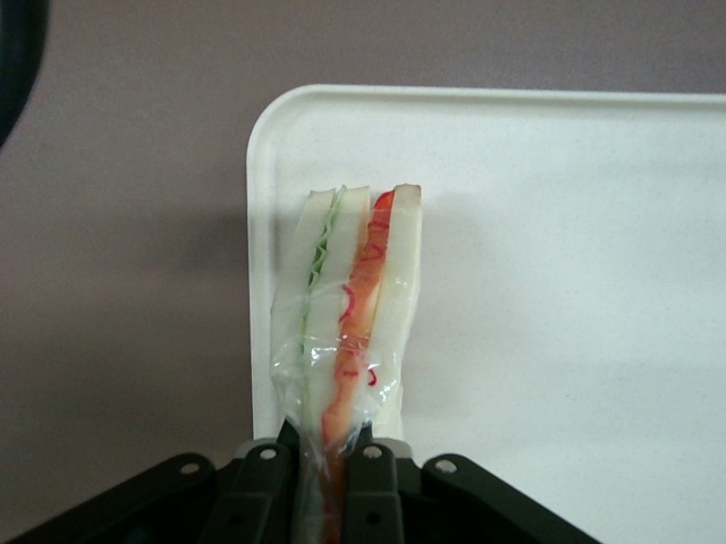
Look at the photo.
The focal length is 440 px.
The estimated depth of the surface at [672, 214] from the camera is 20.2 cm.
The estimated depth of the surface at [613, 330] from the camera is 21.6 cm.
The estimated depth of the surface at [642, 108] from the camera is 19.4 cm.
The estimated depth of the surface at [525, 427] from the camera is 23.2 cm.
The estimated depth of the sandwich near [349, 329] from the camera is 14.9 cm.
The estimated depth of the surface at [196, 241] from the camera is 22.8 cm.
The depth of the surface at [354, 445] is 12.4 cm.
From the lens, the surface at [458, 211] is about 21.1 cm away.
